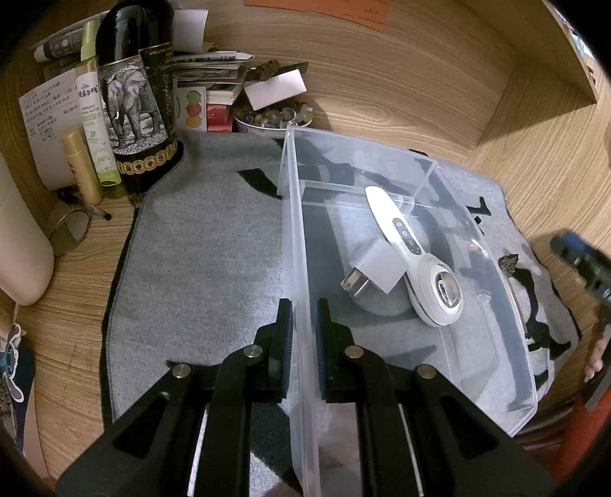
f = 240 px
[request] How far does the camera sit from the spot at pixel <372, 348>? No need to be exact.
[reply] 0.16 metres
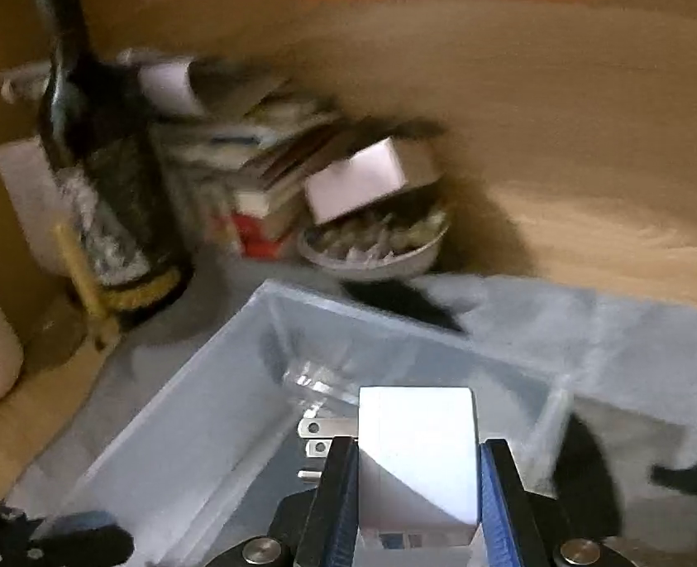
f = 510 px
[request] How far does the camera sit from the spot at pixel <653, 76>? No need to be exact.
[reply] 0.27 metres
